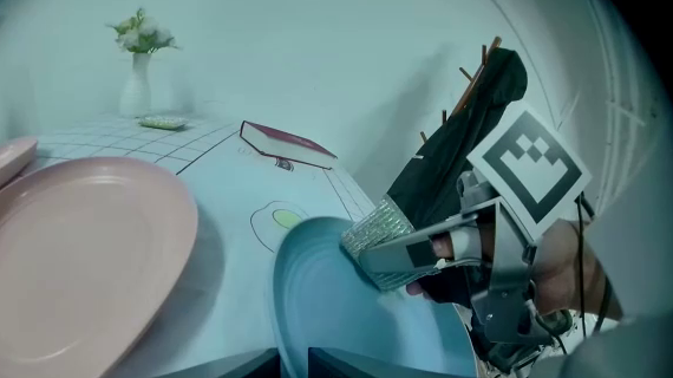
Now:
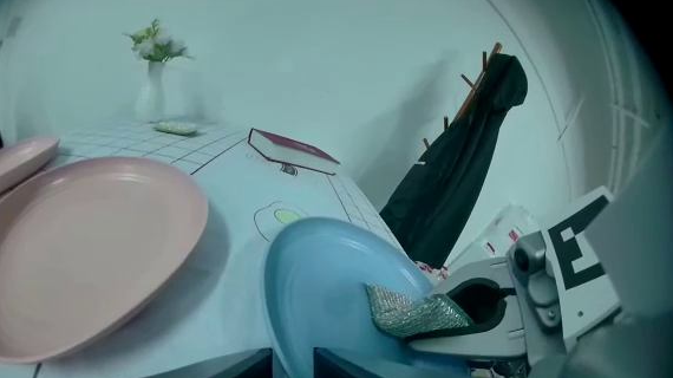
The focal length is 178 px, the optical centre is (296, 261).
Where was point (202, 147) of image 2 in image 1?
[190, 142]
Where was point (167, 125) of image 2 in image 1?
[153, 120]
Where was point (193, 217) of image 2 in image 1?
[180, 226]
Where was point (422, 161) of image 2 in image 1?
[419, 155]
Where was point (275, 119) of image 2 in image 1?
[268, 112]
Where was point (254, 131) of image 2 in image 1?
[246, 124]
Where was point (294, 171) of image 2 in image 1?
[290, 166]
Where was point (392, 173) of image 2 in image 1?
[388, 166]
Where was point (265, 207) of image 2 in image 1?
[261, 207]
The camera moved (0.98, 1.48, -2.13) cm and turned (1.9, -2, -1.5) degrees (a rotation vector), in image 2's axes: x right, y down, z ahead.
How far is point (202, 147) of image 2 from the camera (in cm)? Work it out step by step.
Match in image 1: (190, 142)
Lens distortion: too large to triangulate
Depth by eye ≈ 34.6 cm
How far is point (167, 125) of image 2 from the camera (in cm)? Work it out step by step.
Match in image 1: (153, 120)
Lens distortion: too large to triangulate
Depth by eye ≈ 34.5 cm
